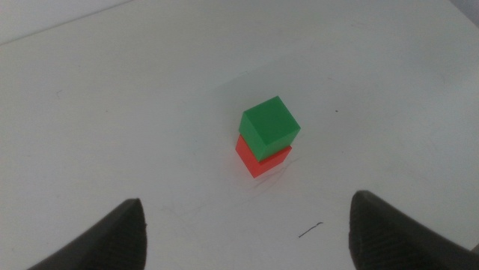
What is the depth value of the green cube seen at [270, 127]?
Roughly 14.9 inches.
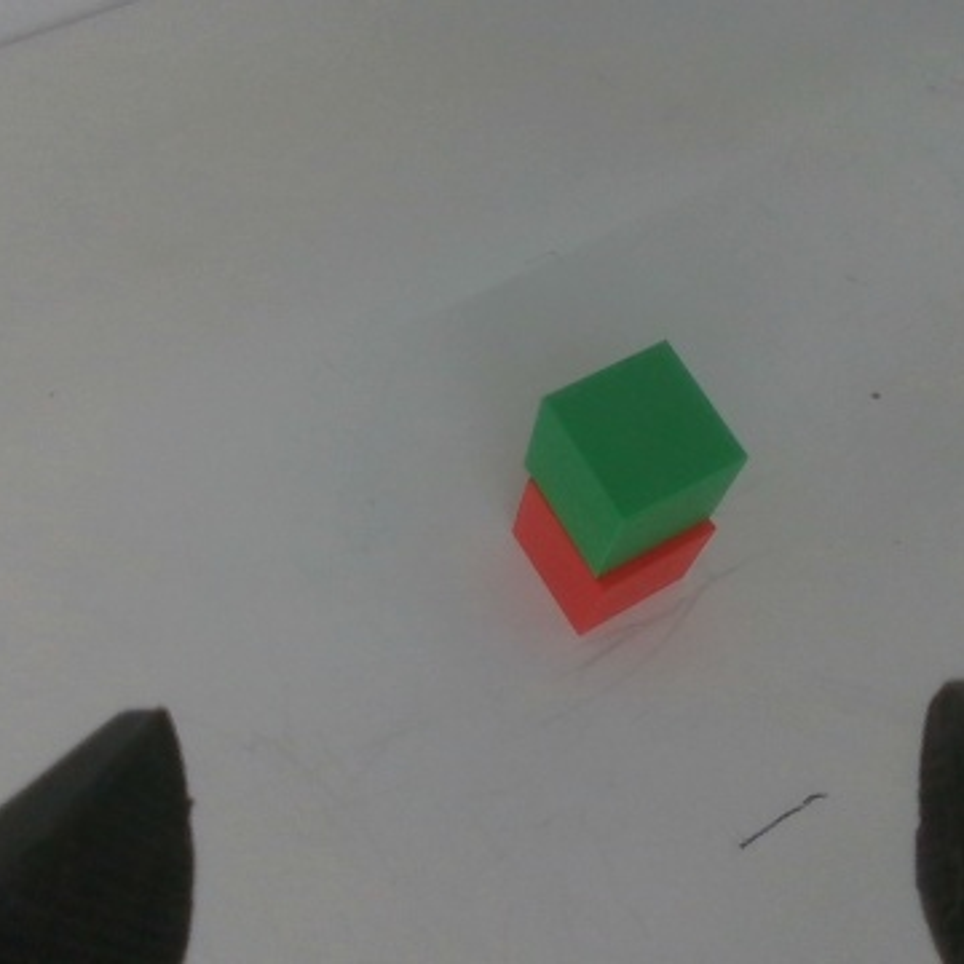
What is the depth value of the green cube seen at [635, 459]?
Roughly 14.9 inches.
